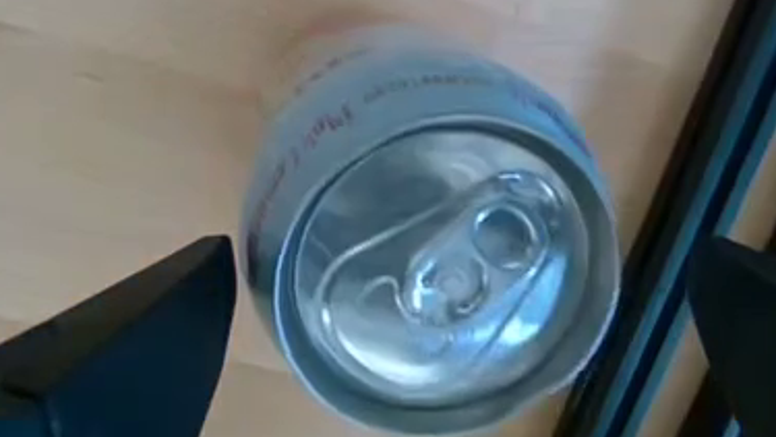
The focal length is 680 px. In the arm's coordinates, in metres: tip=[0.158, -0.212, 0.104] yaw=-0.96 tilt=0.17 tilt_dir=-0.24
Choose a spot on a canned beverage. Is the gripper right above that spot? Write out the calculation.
Canned beverage: pixel (429, 243)
Spot straight below the gripper: (460, 263)
Gap right in the image ≈ -0.005 m
Gap up in the image ≈ 0.003 m
Image right, in the arm's axes = (cos(yaw), sin(yaw)) = (cos(-0.96), sin(-0.96)) = (0.574, -0.819)
Image up, in the arm's axes = (-sin(yaw), cos(yaw)) = (0.819, 0.574)
Move = gap right × image right + gap up × image up = -0.005 × (0.574, -0.819) + 0.003 × (0.819, 0.574) = (0.000, 0.006) m
Target = tip + move = (0.158, -0.212) + (0.000, 0.006) = (0.158, -0.206) m
Distance to move = √(0.000² + 0.006²) = 0.006 m
Lined up (within 0.02 m)? 0.006 < 0.02, so yes
